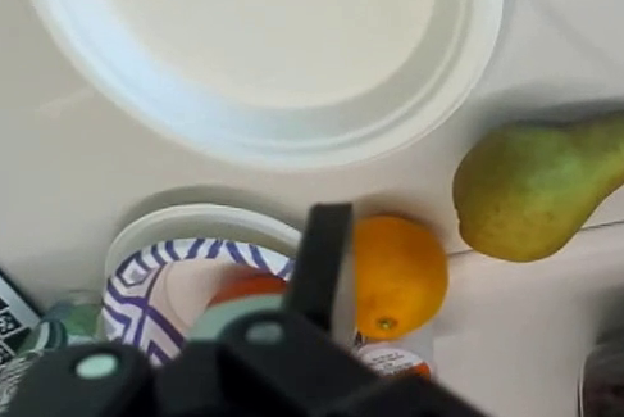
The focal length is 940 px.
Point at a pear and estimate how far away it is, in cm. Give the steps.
Location: (540, 168)
Endpoints: (465, 240), (615, 111)
Size in the image = sqrt((615 - 465)^2 + (240 - 111)^2) = 198 px
True size: about 9.6 cm
Depth = focal length * true size / size in the image = 940 * 9.6 / 198 = 45.6 cm
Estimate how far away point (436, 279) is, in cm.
50.7
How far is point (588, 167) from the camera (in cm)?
44.2
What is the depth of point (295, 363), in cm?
11.0
